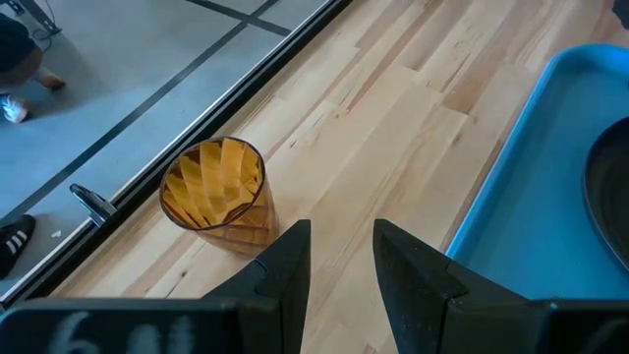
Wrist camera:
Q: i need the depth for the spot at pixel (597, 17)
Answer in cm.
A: Roughly 47.2cm
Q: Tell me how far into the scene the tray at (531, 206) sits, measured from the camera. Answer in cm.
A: Roughly 33.3cm
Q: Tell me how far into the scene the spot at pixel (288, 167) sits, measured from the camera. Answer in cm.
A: Roughly 40.0cm
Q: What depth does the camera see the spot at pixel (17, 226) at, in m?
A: Roughly 1.432m
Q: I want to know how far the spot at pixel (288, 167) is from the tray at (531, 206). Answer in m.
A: Roughly 0.274m
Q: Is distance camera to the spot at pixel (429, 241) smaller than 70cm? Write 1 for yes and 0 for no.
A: 1
